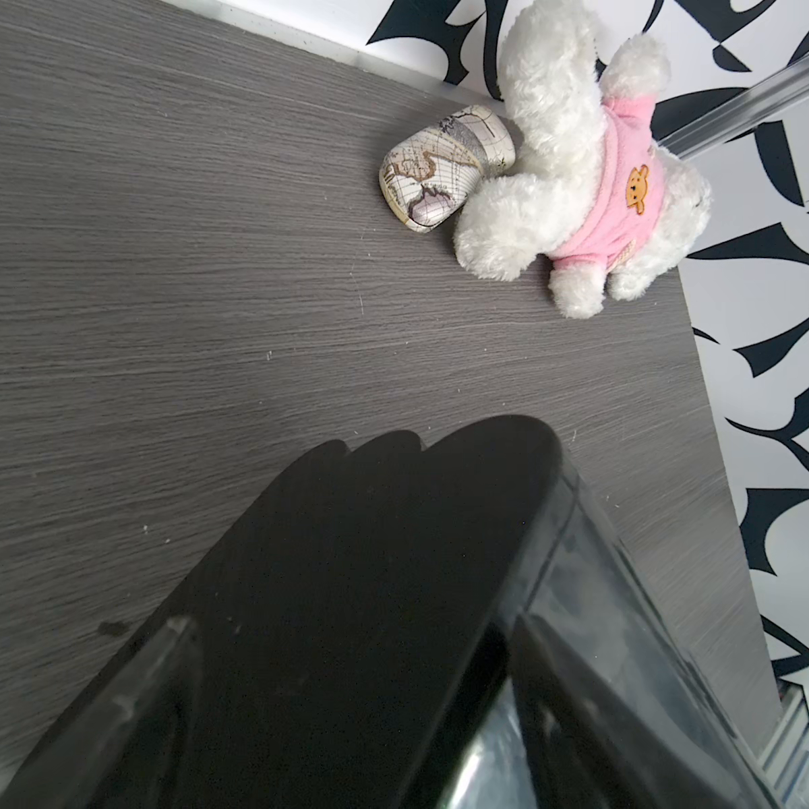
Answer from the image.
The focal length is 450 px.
How far am I from the white plush toy at pixel (601, 200), measured at the fingertips?
Answer:
approx. 41.8 centimeters
How far am I from the patterned roll at pixel (439, 164), measured at the fingertips?
Answer:
approx. 33.3 centimeters
